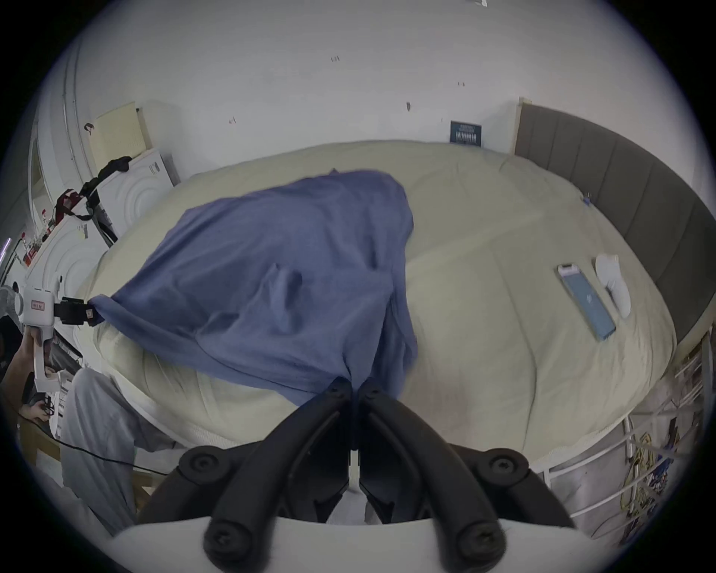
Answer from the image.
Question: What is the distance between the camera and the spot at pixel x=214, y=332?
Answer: About 7.7 in.

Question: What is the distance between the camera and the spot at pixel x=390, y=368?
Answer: About 6.6 in.

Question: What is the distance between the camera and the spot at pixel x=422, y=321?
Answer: About 8.5 in.

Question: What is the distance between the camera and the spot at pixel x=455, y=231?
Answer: About 12.2 in.

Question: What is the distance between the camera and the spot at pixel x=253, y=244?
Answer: About 11.9 in.

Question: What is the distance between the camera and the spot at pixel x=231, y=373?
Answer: About 6.6 in.

